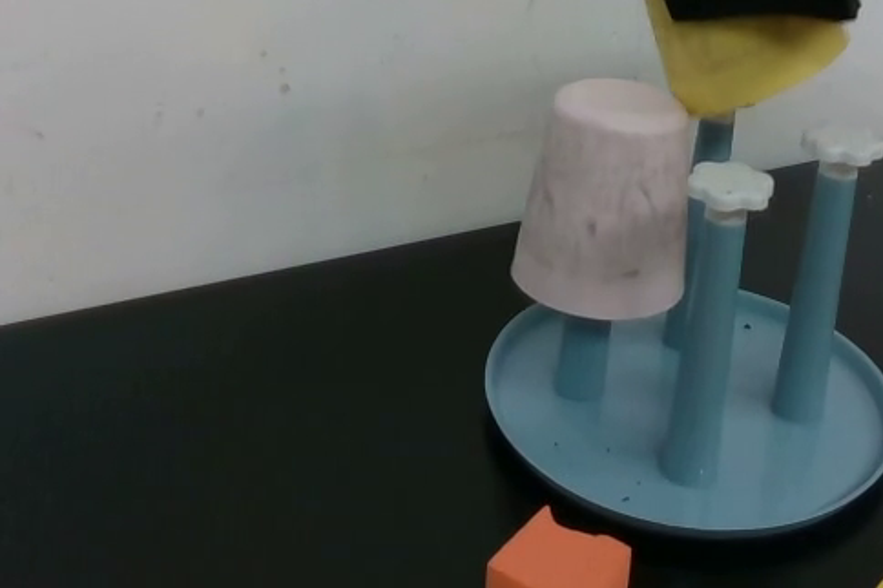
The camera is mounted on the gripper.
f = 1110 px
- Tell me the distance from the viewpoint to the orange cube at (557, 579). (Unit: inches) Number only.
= 14.5
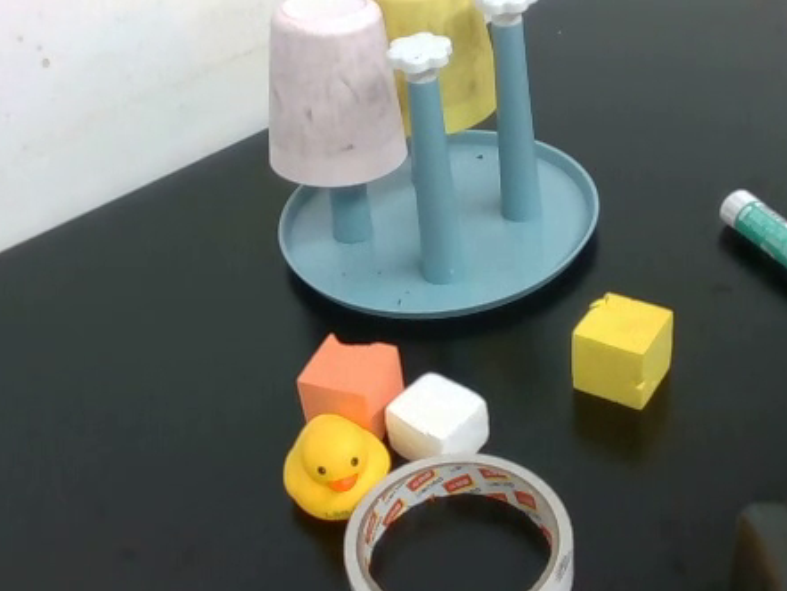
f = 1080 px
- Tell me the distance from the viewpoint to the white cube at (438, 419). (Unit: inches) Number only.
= 19.0
